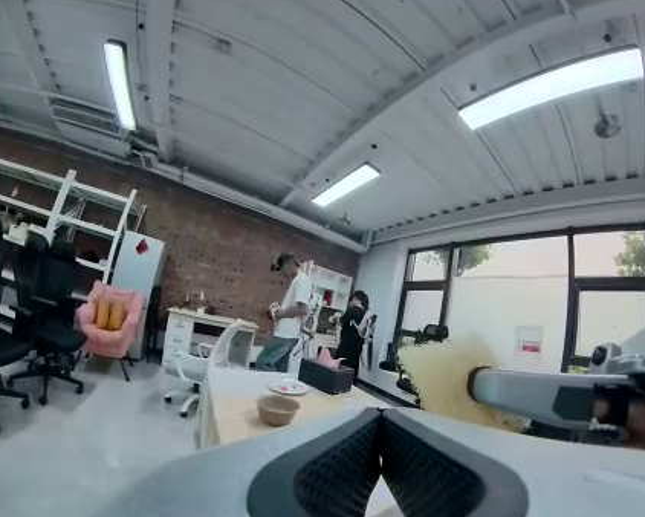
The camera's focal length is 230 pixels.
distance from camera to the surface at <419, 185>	2.801 meters.
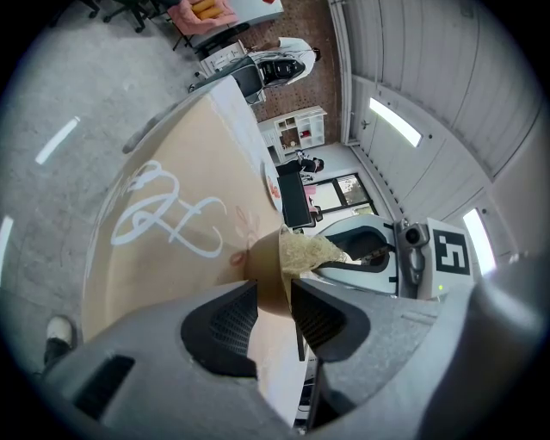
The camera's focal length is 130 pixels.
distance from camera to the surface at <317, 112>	2.324 meters.
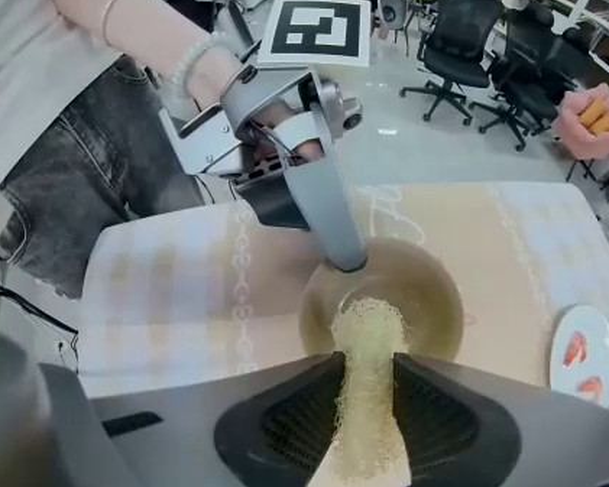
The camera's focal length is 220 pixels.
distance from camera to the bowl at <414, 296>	0.164 meters.
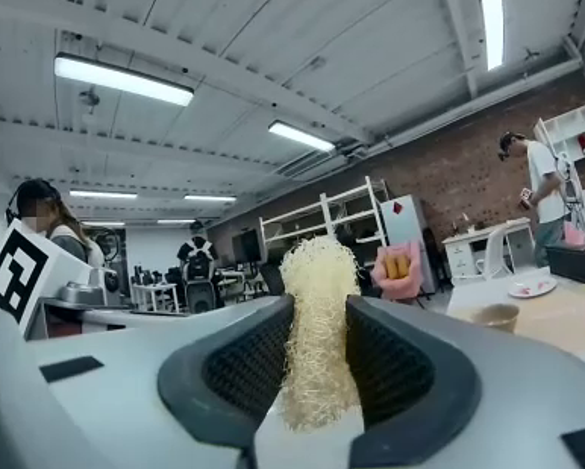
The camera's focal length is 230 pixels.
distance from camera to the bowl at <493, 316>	0.438 meters.
